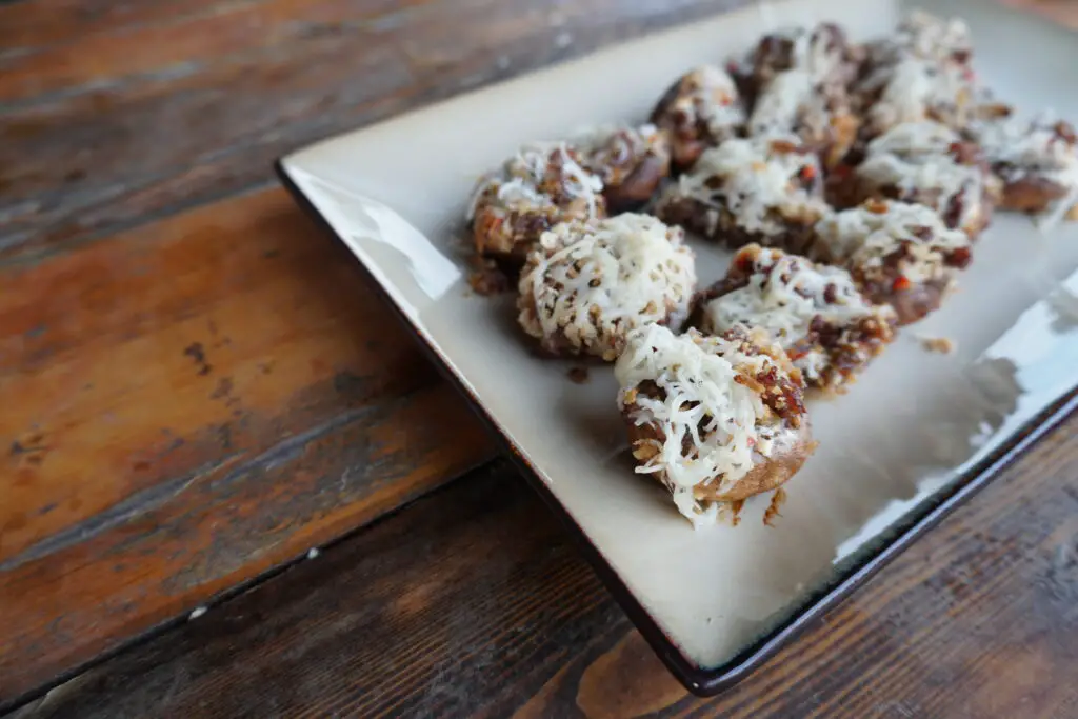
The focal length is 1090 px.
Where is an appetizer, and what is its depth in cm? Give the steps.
Pixel: (712, 415)
Edges: (625, 348), (792, 476)
Apparent span = √((792 - 625)² + (476 - 348)²) = 210 px
True span ≈ 4.7 cm
Depth = focal length × true span / apparent span = 1090 × 4.7 / 210 = 24.4 cm
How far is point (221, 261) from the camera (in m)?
0.315
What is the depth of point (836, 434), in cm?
27.0
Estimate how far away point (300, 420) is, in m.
0.277
